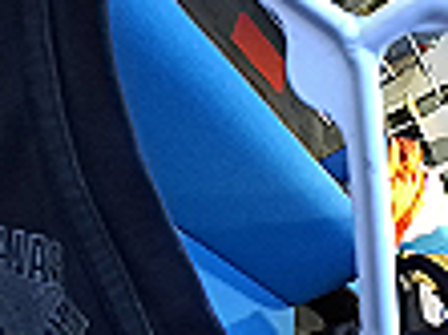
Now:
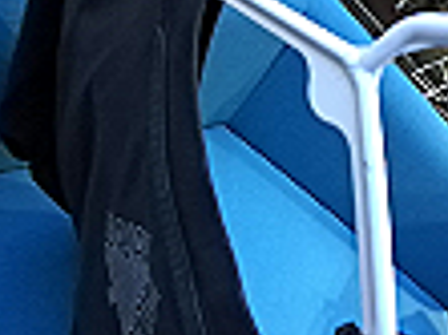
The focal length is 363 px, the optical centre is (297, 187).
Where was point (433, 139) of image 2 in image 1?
[260, 133]
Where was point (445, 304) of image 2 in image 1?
[289, 300]
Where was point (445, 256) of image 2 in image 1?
[285, 255]
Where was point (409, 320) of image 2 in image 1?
[245, 325]
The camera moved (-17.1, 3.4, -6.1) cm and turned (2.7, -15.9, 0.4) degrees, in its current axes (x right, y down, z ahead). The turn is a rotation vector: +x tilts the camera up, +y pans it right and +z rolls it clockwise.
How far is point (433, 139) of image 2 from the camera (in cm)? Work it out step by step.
In image 1: (260, 133)
Lens distortion: small
Corrected for the turn = (260, 133) rotated by (-2.7, 15.9, -0.4) degrees = (361, 150)
Disparity in x = 361 − 433 = -72 px
Pixels from centre = 361 − 297 = 64 px
Depth = (focal length × move right − pixels from centre × move ahead) / disparity = (363 × (-17.1) − 64 × (-6.1)) / (-72) = (-6207.3 − (-390.4)) / (-72) = -5816.9 / (-72) = 80.8 cm
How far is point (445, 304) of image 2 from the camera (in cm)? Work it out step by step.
In image 1: (289, 300)
Lens distortion: small
Corrected for the turn = (289, 300) rotated by (-2.7, 15.9, -0.4) degrees = (393, 323)
Disparity in x = 393 − 445 = -52 px
Pixels from centre = 393 − 297 = 96 px
Depth = (focal length × move right − pixels from centre × move ahead) / disparity = (363 × (-17.1) − 96 × (-6.1)) / (-52) = (-6207.3 − (-585.6)) / (-52) = -5621.7 / (-52) = 108.1 cm
